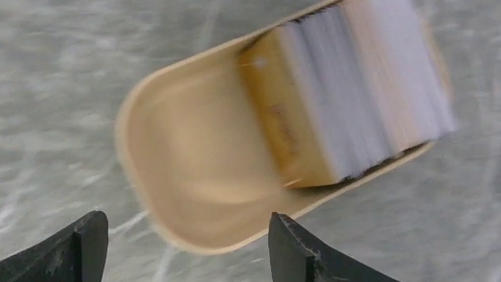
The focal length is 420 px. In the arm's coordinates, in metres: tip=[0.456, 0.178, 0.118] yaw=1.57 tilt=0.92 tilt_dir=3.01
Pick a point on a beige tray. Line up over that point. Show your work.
Beige tray: pixel (196, 161)
Going straight down, the gripper lands at: (165, 208)
Gap right in the picture: about 0.019 m
Gap up in the picture: about 0.028 m
Picture right, in the arm's axes = (cos(yaw), sin(yaw)) = (cos(1.57), sin(1.57)) = (0.001, 1.000)
Picture up, in the arm's axes = (-sin(yaw), cos(yaw)) = (-1.000, 0.001)
Move = gap right * picture right + gap up * picture up = 0.019 * (0.001, 1.000) + 0.028 * (-1.000, 0.001) = (-0.028, 0.019) m
New position = tip + move = (0.456, 0.178) + (-0.028, 0.019) = (0.428, 0.197) m
Length of the move = sqrt((-0.028)^2 + 0.019^2) = 0.034 m
Lined up before the move (within 0.02 m)? 0.034 >= 0.02, so no
